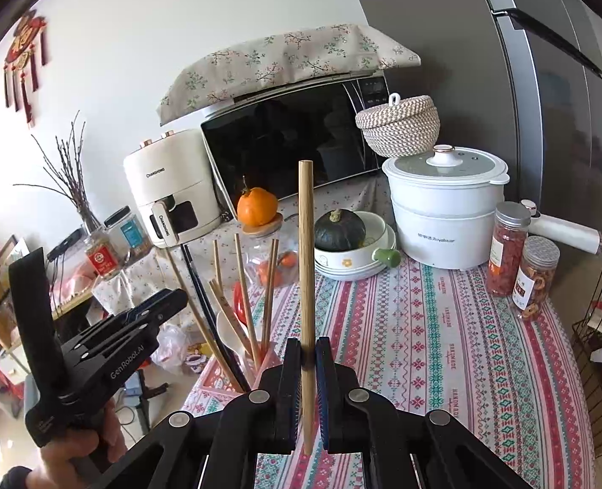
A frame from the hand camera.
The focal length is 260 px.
3D dist the spot at pixel (x=188, y=354) to the spot at pixel (x=162, y=372):
23.6 cm
the basket located at (x=224, y=383) range from camera:
27.3 cm
range to the upright wooden chopstick located at (x=307, y=252):
13.0 cm
additional distance the spot at pixel (x=188, y=354) beyond the spot at pixel (x=477, y=261):
32.7 cm
straight-line distance the upright wooden chopstick located at (x=307, y=252) to the basket located at (x=224, y=383):
23.7 cm
the spot at pixel (x=420, y=334) distance from lens:
32.8 cm
